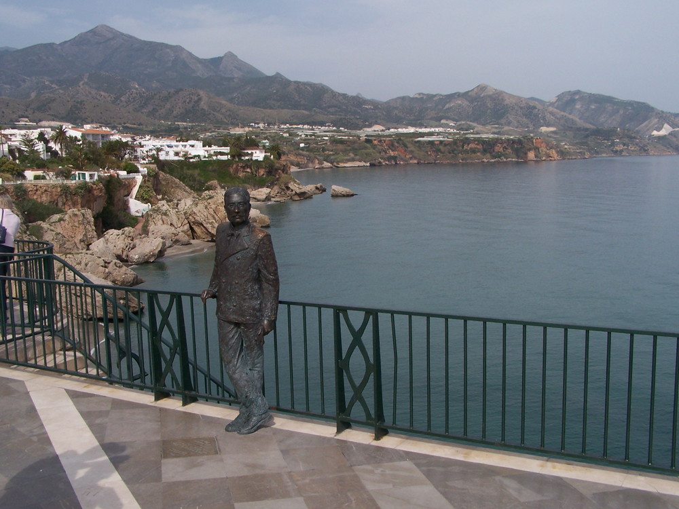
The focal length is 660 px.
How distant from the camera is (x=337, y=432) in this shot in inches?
201

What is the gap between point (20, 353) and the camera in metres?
7.07

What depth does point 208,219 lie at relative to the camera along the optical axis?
147ft

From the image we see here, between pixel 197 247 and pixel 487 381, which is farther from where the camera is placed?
pixel 197 247

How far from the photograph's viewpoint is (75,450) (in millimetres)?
4773

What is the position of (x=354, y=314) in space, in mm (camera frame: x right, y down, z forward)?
(528, 2173, 23750)

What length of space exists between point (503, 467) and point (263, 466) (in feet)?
5.36

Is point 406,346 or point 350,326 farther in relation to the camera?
point 406,346

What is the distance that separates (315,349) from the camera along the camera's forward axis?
1917 centimetres

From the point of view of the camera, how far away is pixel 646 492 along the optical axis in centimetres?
403

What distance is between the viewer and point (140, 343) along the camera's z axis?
6074mm

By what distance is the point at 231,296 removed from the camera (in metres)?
5.04

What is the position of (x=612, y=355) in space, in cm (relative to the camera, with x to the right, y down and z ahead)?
(759, 282, 1823)

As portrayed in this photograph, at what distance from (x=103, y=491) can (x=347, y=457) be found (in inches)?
64.5

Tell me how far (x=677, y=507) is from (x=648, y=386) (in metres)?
14.6

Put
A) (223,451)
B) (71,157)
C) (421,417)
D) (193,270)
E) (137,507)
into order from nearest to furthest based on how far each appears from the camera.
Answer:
1. (137,507)
2. (223,451)
3. (421,417)
4. (193,270)
5. (71,157)

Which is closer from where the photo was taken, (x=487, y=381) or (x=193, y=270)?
(x=487, y=381)

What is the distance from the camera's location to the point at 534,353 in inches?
749

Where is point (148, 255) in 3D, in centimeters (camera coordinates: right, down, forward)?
(-1058, 6, 3638)

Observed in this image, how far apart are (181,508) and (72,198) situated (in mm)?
39801

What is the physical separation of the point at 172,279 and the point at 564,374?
29.4 m

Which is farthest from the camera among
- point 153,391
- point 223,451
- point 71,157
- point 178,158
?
point 178,158

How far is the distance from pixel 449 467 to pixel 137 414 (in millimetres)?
2639
